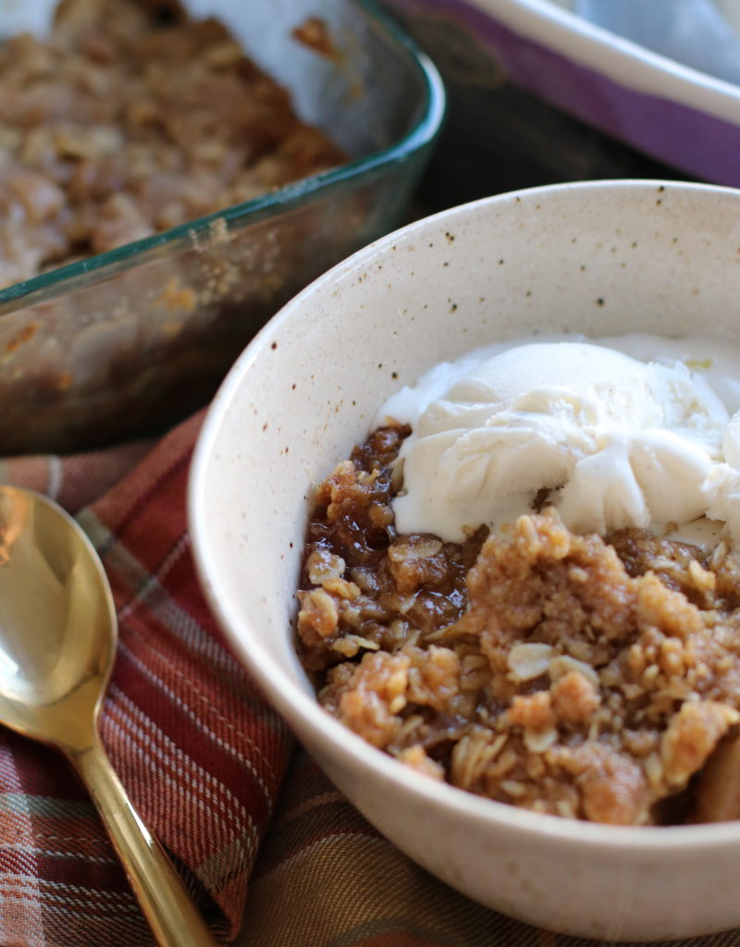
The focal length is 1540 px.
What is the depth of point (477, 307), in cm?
33.9
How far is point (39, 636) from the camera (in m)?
0.342
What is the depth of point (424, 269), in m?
0.327
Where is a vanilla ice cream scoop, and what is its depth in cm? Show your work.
Location: (562, 442)
Endpoints: (403, 445), (736, 439)
Apparent size = √((736 − 403)² + (445 − 439)²) = 333 px
Actual size ≈ 6.5 cm
Distance from the camera = focal length × actual size ÷ apparent size = 1540 × 6.5 ÷ 333 = 30.1 cm
